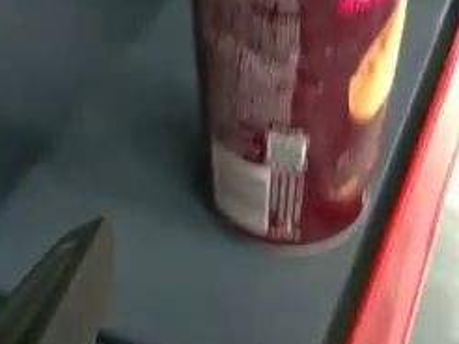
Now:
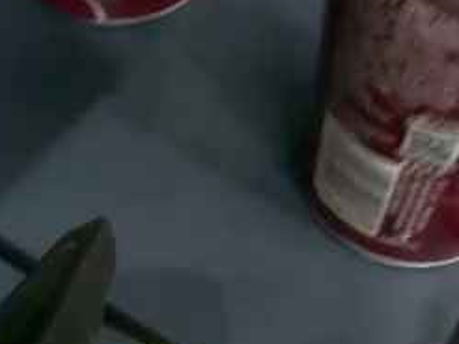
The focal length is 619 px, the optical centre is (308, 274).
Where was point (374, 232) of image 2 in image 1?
[266, 227]
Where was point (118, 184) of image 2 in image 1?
[60, 226]
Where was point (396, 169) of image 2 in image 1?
[267, 174]
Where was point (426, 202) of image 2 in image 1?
[295, 197]
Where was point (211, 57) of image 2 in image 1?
[121, 120]
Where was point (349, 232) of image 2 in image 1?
[249, 231]
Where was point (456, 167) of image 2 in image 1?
[307, 165]
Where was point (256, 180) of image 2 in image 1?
[171, 207]
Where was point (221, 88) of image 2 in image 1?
[133, 143]
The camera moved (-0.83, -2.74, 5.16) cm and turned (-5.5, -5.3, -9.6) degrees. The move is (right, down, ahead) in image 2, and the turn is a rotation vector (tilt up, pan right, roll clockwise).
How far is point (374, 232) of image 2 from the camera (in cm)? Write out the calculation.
Match in image 1: (266, 227)
Lens distortion: small
With the camera's turn undone = (266, 227) rotated by (5.5, 5.3, 9.6) degrees = (336, 165)
Parallax in y = 165 - 232 = -67 px
Pixels from centre = 165 - 274 = -109 px
Depth = (focal length * move down - pixels from centre * move ahead) / parallax = (619 * (-2.74) - (-109) * 5.16) / (-67) = (-1696.06 - (-562.44)) / (-67) = -1133.62 / (-67) = 16.9 cm
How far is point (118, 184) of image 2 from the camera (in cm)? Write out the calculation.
Match in image 1: (60, 226)
Lens distortion: small
With the camera's turn undone = (60, 226) rotated by (5.5, 5.3, 9.6) degrees = (137, 133)
Parallax in y = 133 - 184 = -51 px
Pixels from centre = 133 - 274 = -141 px
Depth = (focal length * move down - pixels from centre * move ahead) / parallax = (619 * (-2.74) - (-141) * 5.16) / (-51) = (-1696.06 - (-727.56)) / (-51) = -968.5 / (-51) = 19.0 cm
